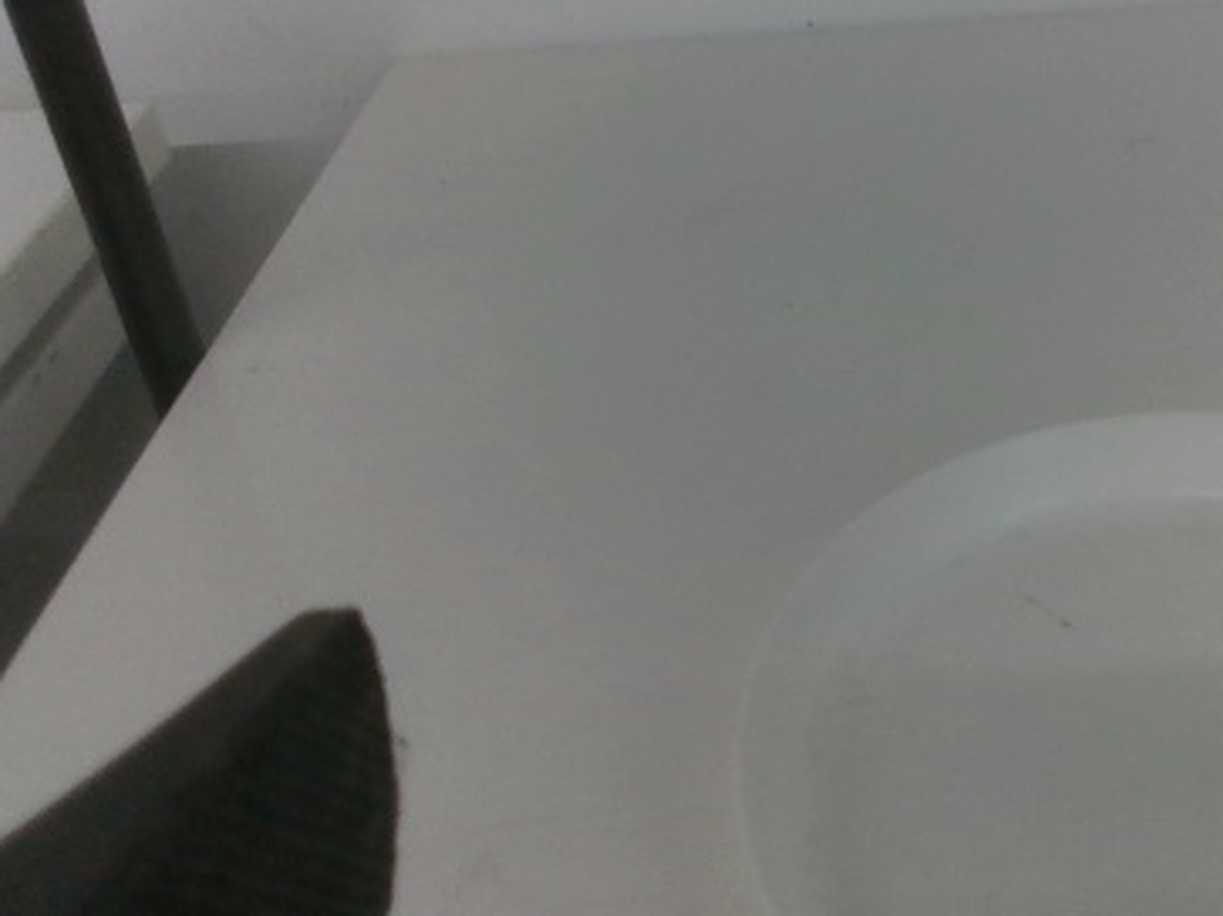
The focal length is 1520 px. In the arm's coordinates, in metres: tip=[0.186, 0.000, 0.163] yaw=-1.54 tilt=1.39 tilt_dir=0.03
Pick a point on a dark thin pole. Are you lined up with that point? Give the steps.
Dark thin pole: pixel (58, 42)
Where the gripper would land if lowered vertically: below the image
Error right in the image ~ -0.196 m
Error up in the image ~ 0.285 m
Image right, in the arm's axes = (cos(yaw), sin(yaw)) = (cos(-1.54), sin(-1.54)) = (0.031, -1.000)
Image up, in the arm's axes = (-sin(yaw), cos(yaw)) = (1.000, 0.031)
Move = error right * image right + error up * image up = -0.196 * (0.031, -1.000) + 0.285 * (1.000, 0.031) = (0.279, 0.205) m
Target = tip + move = (0.186, 0.000) + (0.279, 0.205) = (0.465, 0.205) m
Distance to move = sqrt(0.279**2 + 0.205**2) = 0.346 m
Lined up (within 0.02 m)? 0.346 >= 0.02, so no
